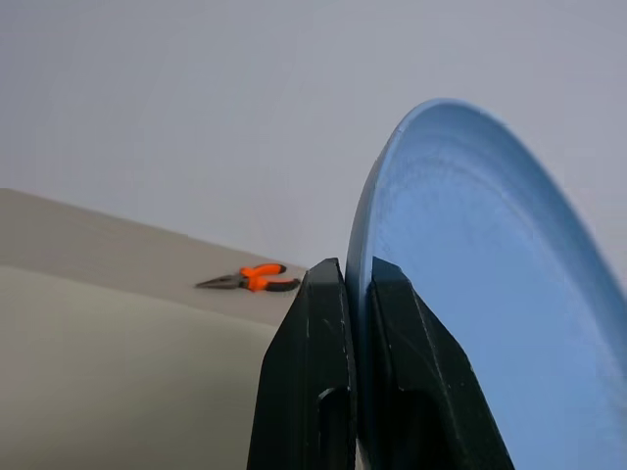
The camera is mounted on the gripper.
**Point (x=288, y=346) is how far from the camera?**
About 6.4 cm from the camera.

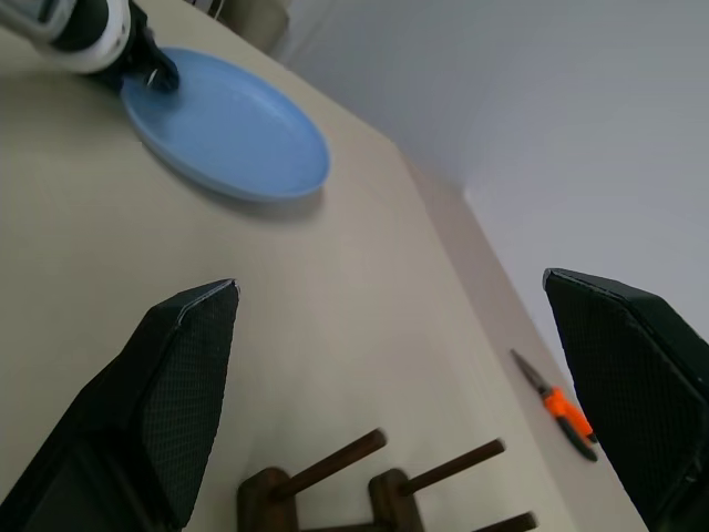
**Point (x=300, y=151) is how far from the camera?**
About 47.6 cm from the camera.

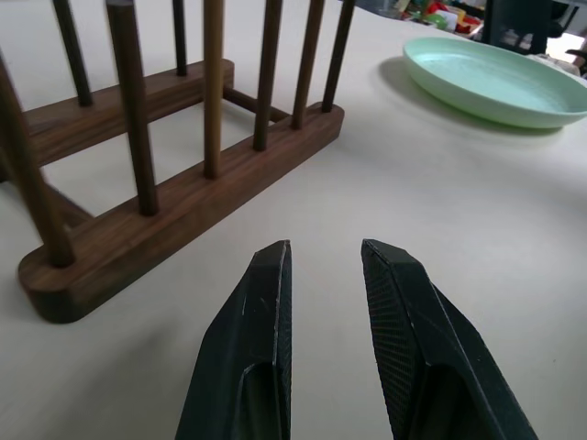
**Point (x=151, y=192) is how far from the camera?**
About 14.3 cm from the camera.

